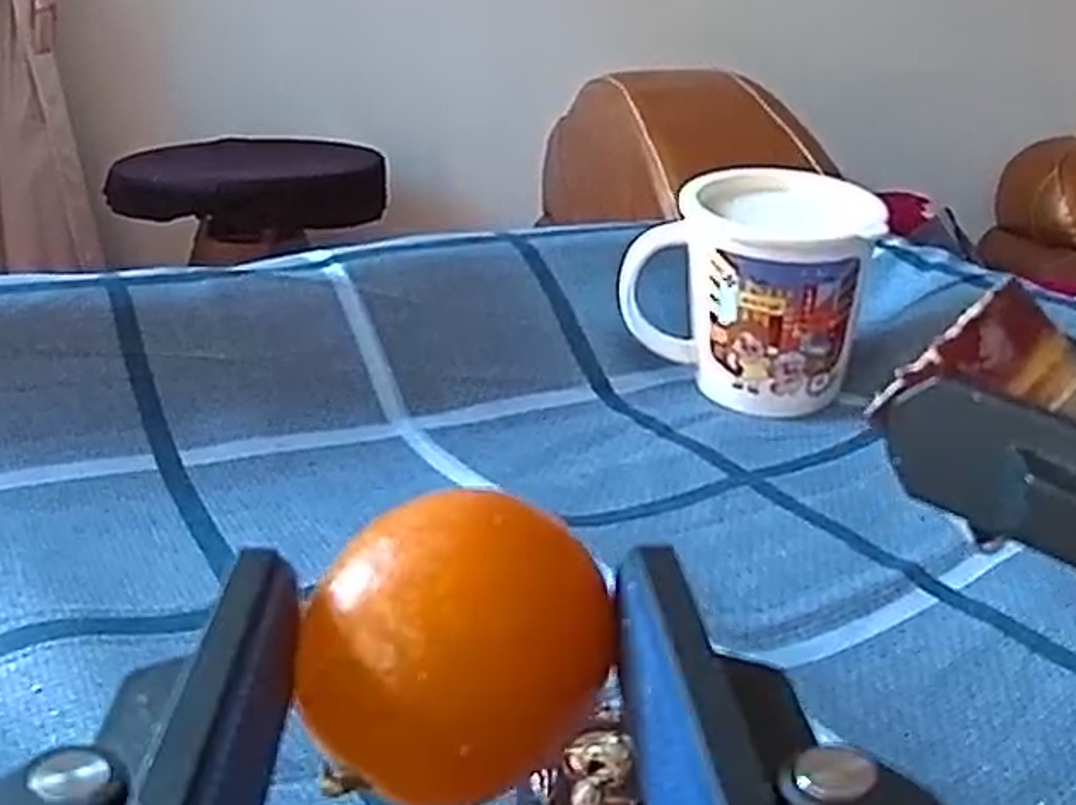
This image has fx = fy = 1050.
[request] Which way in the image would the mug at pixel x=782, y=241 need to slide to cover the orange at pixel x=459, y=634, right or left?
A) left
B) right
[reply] A
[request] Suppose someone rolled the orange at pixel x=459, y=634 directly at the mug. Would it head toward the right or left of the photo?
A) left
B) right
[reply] B
